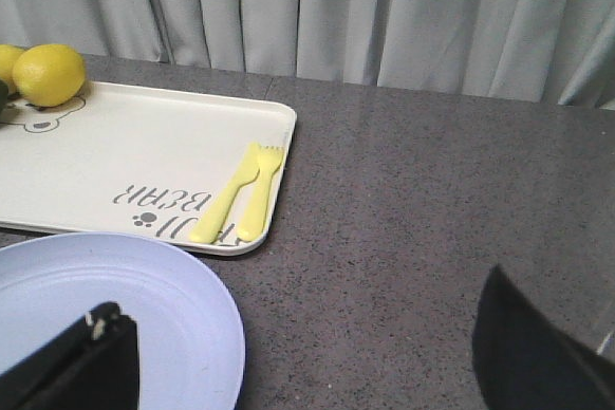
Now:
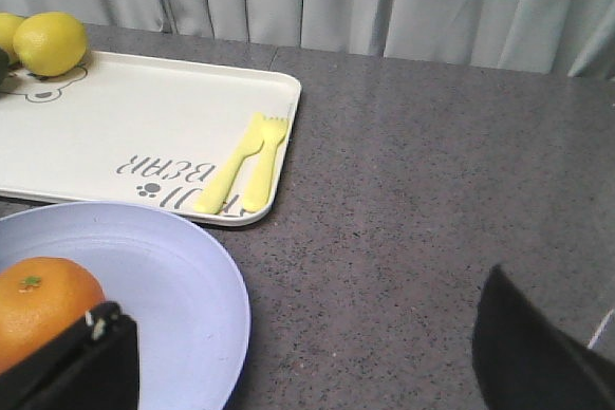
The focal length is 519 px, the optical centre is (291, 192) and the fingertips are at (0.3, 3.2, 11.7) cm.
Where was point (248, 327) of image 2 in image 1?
[243, 358]
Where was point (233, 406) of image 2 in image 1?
out of view
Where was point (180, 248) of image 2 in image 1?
[174, 279]
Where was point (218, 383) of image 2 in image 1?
out of view
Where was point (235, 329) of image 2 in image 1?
[229, 360]
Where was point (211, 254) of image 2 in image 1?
[206, 283]
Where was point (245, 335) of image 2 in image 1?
[240, 366]
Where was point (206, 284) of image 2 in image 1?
[201, 315]
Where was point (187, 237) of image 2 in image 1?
[182, 267]
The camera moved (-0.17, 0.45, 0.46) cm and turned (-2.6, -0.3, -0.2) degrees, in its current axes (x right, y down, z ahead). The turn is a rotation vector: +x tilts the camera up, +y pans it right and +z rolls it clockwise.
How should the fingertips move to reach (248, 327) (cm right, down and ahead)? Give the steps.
Match in image 1: (243, 358)
Lens distortion: small
With the camera's turn undone = (243, 358) rotated by (2.6, 0.3, 0.2) degrees = (246, 332)
Shift in y = 332 - 327 = 5 px, too small to triangulate
Depth ≈ 30.6 cm
Right of the camera = (x - centre x) · depth / focal length = (248 - 291) · 30.6 / 519 = -2.5 cm
Down from the camera = (y - centre y) · depth / focal length = (327 - 192) · 30.6 / 519 = 8.0 cm
Offset = (right, down, depth) - fingertips = (-2.5, 8.0, 30.6) - (0.3, 3.2, 11.7) = (-2.8, 4.8, 18.9) cm
Is that point where the fingertips would close? no
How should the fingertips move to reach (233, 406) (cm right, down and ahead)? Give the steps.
Match in image 1: out of view, so can't triangulate
Depth ≈ 30.4 cm
Right of the camera = (x - centre x) · depth / focal length = (233 - 291) · 30.4 / 519 = -3.4 cm
Down from the camera = (y - centre y) · depth / focal length = (406 - 192) · 30.4 / 519 = 12.5 cm
Offset = (right, down, depth) - fingertips = (-3.4, 12.5, 30.4) - (0.3, 3.2, 11.7) = (-3.7, 9.3, 18.7) cm
Is that point where the fingertips would close? no
